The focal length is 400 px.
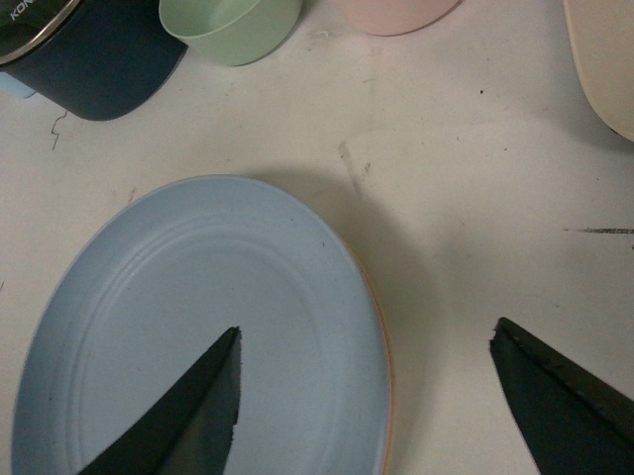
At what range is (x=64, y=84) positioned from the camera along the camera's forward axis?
32.4cm

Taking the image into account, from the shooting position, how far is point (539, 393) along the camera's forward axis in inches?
3.16

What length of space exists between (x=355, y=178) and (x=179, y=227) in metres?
0.125

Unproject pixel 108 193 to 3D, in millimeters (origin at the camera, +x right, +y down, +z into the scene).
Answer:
(-184, -43, 345)

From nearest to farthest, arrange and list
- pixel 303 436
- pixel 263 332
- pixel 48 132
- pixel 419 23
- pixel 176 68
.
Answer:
pixel 303 436, pixel 263 332, pixel 419 23, pixel 176 68, pixel 48 132

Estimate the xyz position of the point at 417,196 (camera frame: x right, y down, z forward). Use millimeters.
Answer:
(57, -26, 224)

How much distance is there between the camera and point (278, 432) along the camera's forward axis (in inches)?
8.04

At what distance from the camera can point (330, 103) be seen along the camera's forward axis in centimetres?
27.3

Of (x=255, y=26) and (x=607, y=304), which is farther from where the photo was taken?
(x=255, y=26)

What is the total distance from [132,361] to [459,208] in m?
0.225

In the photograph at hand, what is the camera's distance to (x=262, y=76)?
31.1cm

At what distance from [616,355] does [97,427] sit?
11.16 inches

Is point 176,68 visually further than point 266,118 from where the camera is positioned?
Yes

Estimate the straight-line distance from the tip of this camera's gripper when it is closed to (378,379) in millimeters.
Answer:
83

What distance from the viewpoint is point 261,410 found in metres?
0.212

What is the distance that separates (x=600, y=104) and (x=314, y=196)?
155 millimetres

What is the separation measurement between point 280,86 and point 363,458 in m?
0.253

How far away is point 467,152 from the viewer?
0.724 feet

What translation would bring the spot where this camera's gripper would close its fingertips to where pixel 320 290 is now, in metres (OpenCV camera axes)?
(-0.006, 0.004, 0.116)

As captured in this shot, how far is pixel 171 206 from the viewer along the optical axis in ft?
0.881

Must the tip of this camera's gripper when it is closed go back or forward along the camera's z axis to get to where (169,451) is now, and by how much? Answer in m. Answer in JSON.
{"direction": "back", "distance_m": 0.037}

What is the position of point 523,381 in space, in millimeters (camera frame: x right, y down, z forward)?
(45, 30, 85)

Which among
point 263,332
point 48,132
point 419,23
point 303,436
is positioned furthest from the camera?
point 48,132

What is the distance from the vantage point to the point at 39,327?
0.854 feet

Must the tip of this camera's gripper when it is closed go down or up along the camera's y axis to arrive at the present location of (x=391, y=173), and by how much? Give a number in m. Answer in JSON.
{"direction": "up", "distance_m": 0.064}

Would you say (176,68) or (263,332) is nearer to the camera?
(263,332)

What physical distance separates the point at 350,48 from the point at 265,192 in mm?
134
